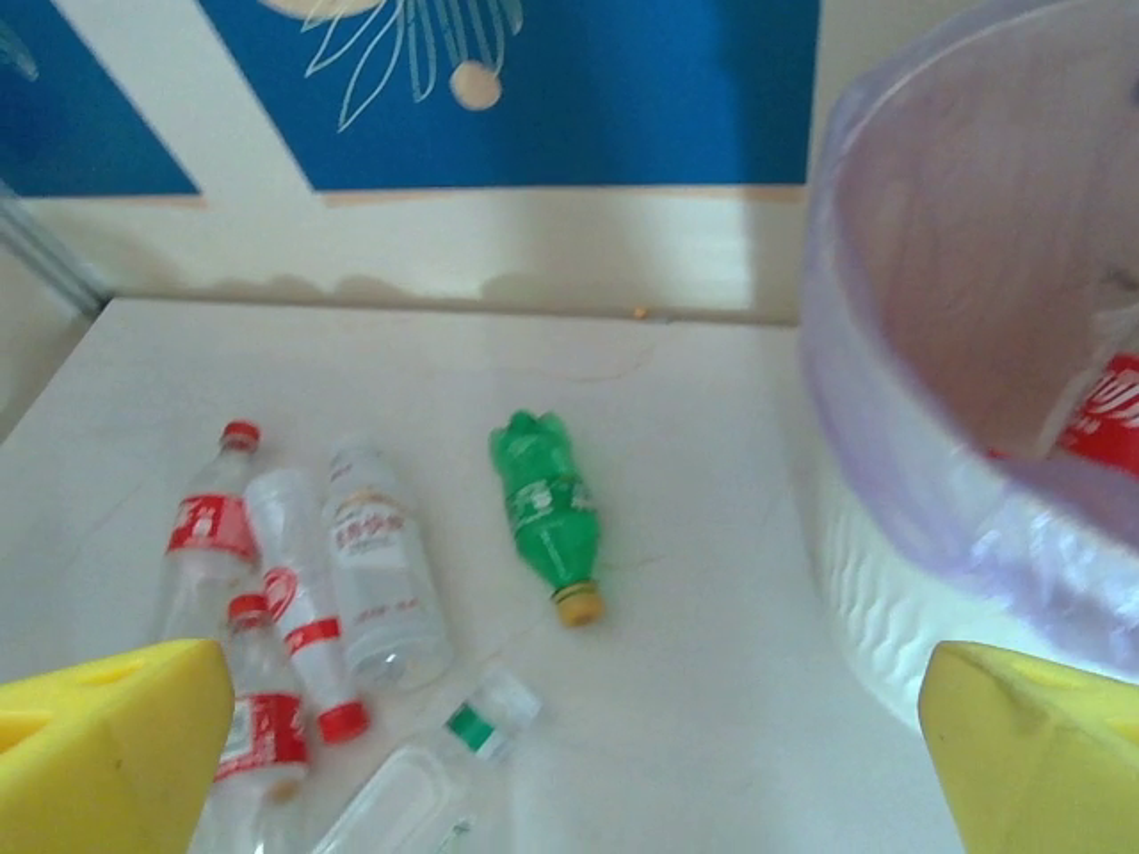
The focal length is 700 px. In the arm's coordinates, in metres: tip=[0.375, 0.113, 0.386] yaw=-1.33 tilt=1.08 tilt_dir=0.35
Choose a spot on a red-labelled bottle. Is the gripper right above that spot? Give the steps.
Red-labelled bottle: at (1113, 415)
Spot straight below the gripper: (703, 852)
Offset right in the picture: about 0.190 m
Offset up in the picture: about 0.142 m
Picture right, in the arm's axes = (cos(yaw), sin(yaw)) = (cos(-1.33), sin(-1.33)) = (0.238, -0.971)
Picture up, in the arm's axes = (-sin(yaw), cos(yaw)) = (0.971, 0.238)
Move = offset right * picture right + offset up * picture up = 0.190 * (0.238, -0.971) + 0.142 * (0.971, 0.238) = (0.183, -0.151) m
New position = tip + move = (0.375, 0.113) + (0.183, -0.151) = (0.558, -0.038) m
Distance to move = sqrt(0.183^2 + (-0.151)^2) = 0.237 m
Lined up (within 0.02 m)? 0.237 >= 0.02, so no
